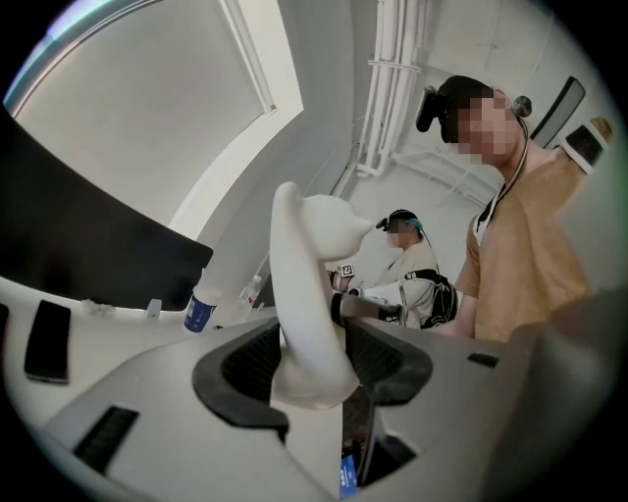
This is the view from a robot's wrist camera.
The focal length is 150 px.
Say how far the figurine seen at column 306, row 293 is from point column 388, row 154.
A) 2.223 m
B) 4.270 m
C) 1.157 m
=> A
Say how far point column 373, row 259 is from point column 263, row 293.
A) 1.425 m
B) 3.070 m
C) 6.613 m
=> A
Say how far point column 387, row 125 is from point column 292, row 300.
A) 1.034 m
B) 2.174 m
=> B
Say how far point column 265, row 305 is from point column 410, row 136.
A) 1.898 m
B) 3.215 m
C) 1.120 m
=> B
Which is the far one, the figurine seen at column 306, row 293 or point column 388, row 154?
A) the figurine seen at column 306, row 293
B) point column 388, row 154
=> B
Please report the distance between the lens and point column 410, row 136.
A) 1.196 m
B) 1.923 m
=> B
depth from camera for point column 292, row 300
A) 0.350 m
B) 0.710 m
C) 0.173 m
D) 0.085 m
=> D
